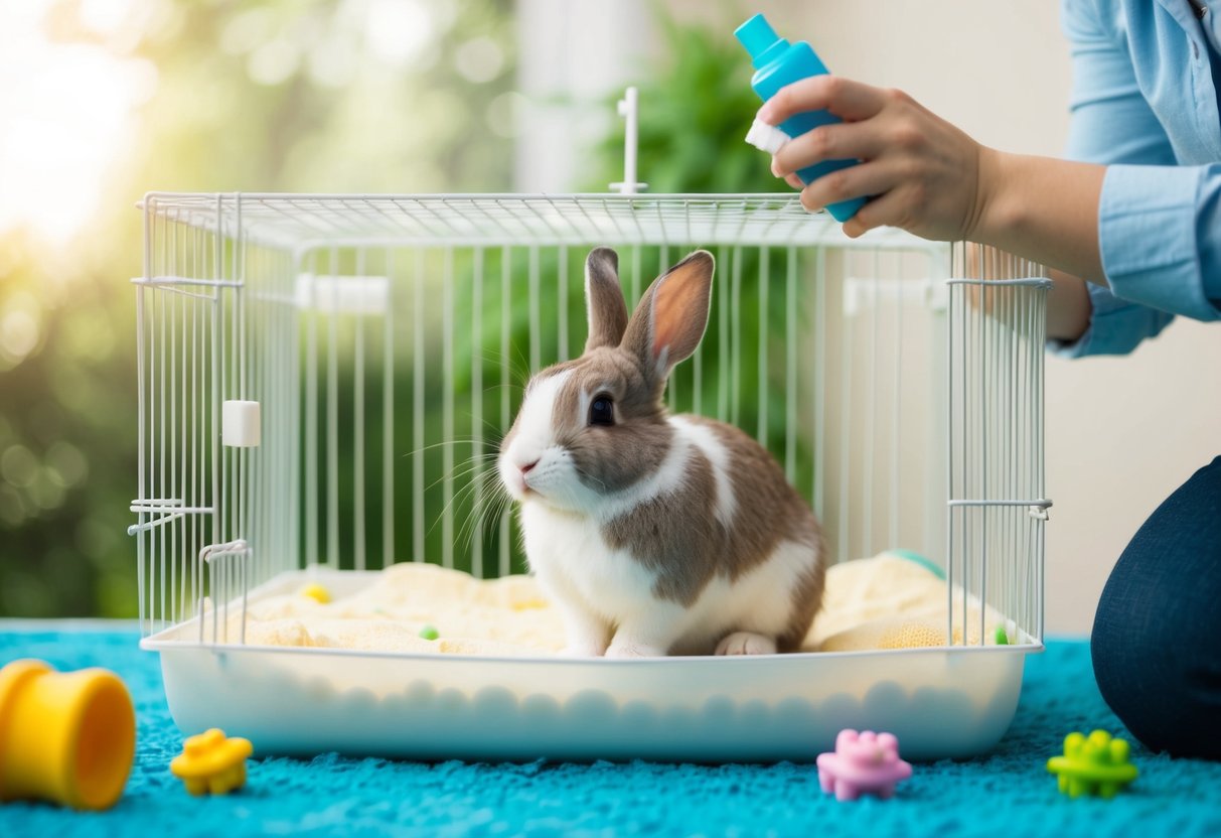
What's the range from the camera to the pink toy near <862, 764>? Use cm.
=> 112.3 cm.
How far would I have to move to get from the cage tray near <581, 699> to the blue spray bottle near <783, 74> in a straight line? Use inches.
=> 16.8 in.
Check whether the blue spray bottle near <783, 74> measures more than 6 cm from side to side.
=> No.
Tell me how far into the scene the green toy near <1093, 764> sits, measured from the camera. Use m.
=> 1.129 m.
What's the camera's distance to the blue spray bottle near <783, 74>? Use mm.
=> 1105 mm.
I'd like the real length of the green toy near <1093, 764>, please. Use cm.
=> 5.4 cm.
